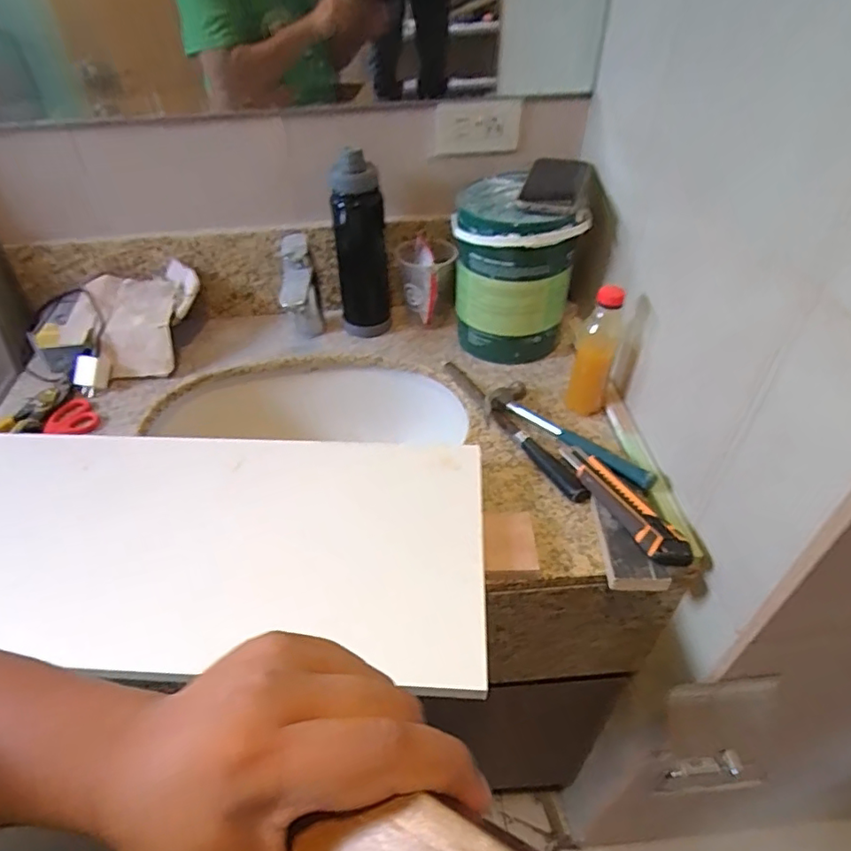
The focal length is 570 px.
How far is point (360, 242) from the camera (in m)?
0.844
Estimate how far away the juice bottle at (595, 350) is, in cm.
74.4
